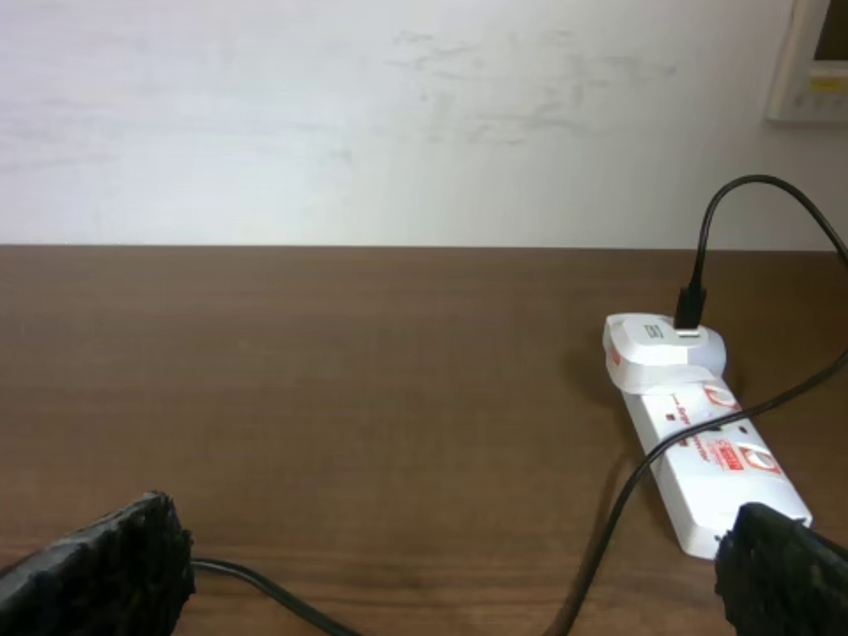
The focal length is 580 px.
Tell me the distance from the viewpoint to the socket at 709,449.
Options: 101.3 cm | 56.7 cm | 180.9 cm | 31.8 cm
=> 31.8 cm
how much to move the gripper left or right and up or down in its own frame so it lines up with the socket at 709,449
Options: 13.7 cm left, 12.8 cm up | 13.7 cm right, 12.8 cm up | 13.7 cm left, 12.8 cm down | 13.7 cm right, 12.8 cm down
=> 13.7 cm right, 12.8 cm down
